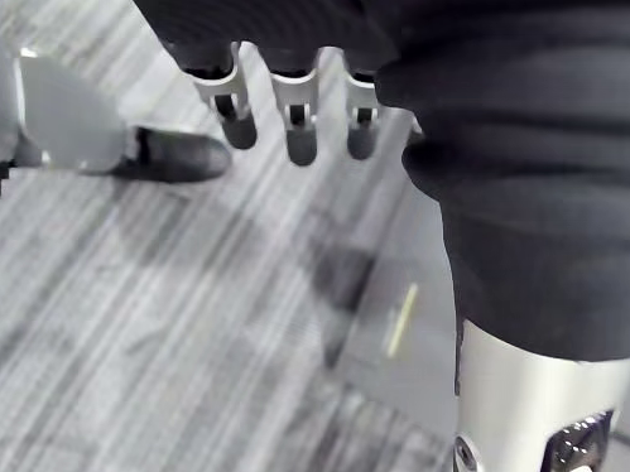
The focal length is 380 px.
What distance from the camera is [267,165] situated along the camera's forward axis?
587 mm

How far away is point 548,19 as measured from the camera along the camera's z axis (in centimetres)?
4.1

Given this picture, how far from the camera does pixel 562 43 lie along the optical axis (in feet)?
0.136

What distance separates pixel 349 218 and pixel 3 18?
20.96 inches

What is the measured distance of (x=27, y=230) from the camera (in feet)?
1.590

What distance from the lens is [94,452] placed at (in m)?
0.483

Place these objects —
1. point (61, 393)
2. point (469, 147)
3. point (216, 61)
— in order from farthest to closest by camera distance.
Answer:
point (61, 393)
point (216, 61)
point (469, 147)

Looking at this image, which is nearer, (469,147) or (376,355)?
(469,147)

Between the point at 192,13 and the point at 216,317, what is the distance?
50.0 centimetres

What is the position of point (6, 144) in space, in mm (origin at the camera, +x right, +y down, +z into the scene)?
(-158, -47, 204)

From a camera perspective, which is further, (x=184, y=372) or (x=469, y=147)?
(x=184, y=372)

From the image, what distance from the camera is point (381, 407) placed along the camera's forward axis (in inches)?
24.44

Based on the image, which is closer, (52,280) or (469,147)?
(469,147)

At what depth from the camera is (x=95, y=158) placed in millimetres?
320

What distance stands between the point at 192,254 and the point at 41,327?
19.1 centimetres

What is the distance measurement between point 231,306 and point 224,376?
0.316ft

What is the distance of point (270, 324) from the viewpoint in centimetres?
56.7

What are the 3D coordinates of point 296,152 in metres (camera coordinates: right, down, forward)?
(-0.009, -0.040, 0.183)

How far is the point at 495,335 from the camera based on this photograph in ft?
0.221

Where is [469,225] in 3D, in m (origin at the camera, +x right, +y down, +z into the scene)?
(0.024, -0.002, 0.060)

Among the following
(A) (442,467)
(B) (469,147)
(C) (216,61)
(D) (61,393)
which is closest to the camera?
(B) (469,147)

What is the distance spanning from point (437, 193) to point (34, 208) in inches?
22.14

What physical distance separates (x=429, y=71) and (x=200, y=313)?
1.736ft
